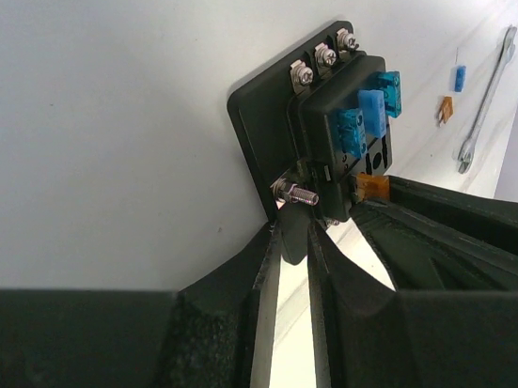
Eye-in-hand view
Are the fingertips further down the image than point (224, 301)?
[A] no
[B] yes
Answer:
A
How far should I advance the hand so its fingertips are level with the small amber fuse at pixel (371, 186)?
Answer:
0.7 centimeters
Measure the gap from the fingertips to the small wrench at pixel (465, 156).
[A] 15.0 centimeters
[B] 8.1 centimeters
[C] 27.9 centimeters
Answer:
C
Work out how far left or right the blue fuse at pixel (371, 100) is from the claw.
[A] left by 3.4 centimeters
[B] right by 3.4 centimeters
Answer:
B
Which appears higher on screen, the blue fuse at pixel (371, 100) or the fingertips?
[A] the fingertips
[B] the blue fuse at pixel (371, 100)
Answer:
B
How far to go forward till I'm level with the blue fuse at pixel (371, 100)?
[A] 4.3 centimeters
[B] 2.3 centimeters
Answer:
B
